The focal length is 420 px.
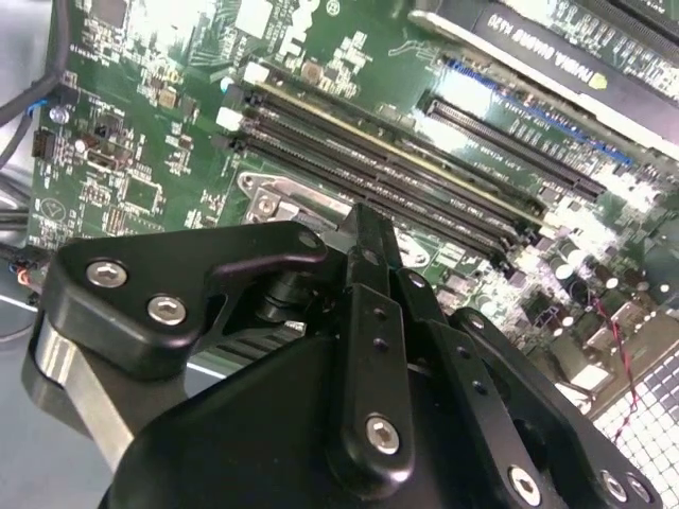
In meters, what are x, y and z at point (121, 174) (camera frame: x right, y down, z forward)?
(-0.105, -0.038, 0.203)

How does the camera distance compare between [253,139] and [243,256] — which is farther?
[253,139]

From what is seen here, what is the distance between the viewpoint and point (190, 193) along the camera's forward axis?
0.21 meters

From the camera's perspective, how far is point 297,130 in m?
0.19

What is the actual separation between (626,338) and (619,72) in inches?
6.47

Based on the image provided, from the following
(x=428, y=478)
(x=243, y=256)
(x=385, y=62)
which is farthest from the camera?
(x=385, y=62)

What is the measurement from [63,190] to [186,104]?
0.08 m

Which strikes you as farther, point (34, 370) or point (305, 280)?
point (305, 280)

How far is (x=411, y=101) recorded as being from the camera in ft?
0.59

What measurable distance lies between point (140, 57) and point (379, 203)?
0.12 meters

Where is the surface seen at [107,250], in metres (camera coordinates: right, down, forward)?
(-0.042, 0.000, 0.075)

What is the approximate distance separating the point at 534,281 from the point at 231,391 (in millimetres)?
199

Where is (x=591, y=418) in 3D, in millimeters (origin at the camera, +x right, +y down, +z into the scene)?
(136, 89, 223)

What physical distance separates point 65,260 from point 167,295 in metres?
0.02

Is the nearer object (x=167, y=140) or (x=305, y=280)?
(x=305, y=280)

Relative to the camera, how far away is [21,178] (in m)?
0.22

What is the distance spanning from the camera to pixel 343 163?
0.19 meters

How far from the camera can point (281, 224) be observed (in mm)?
111

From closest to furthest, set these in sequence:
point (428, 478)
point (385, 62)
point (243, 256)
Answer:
point (428, 478) → point (243, 256) → point (385, 62)

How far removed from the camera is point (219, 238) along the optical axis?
9.4cm

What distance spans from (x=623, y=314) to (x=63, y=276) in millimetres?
243

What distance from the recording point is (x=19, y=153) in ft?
0.70

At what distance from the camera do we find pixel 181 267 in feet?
0.26
